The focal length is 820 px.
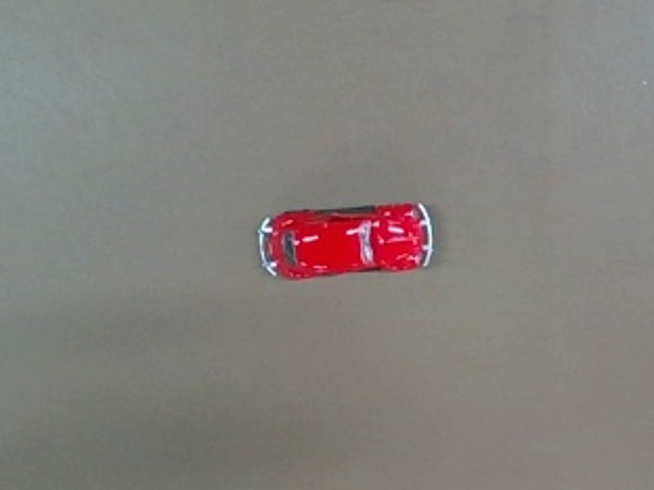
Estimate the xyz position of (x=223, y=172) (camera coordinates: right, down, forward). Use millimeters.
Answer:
(-69, -48, 579)

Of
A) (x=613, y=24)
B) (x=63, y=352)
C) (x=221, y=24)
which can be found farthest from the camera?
(x=63, y=352)

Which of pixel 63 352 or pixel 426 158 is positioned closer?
pixel 426 158

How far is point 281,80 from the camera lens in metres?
0.564

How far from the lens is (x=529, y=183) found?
0.549 metres

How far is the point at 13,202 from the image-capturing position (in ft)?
1.974

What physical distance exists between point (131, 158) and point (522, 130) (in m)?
0.268

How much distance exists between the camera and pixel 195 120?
22.69 inches

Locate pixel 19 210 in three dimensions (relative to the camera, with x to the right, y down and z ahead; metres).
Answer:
(-0.209, -0.022, 0.602)

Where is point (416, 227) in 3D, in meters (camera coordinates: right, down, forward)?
(0.061, -0.012, 0.548)

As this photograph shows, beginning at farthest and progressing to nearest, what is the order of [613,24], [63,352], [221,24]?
1. [63,352]
2. [221,24]
3. [613,24]

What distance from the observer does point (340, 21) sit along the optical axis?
1.814 ft

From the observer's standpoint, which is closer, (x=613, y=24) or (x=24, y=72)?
(x=613, y=24)

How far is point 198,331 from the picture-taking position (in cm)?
59.7

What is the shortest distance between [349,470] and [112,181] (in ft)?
0.866

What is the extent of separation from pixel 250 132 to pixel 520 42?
0.191m

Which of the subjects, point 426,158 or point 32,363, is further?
point 32,363

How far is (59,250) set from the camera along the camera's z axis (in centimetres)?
60.2

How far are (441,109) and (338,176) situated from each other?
0.083m

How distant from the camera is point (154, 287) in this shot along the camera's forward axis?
0.597 meters

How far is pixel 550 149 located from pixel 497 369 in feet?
0.523

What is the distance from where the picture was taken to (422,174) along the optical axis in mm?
559

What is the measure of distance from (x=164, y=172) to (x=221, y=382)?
0.153 metres
